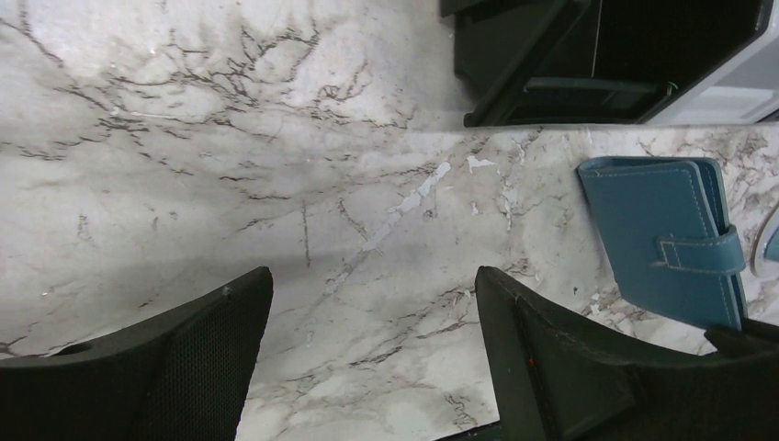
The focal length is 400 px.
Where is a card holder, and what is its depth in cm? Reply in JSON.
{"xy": [656, 197], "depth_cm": 21.2}
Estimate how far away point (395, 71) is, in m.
0.18
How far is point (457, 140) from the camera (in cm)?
20.7
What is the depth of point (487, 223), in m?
0.23
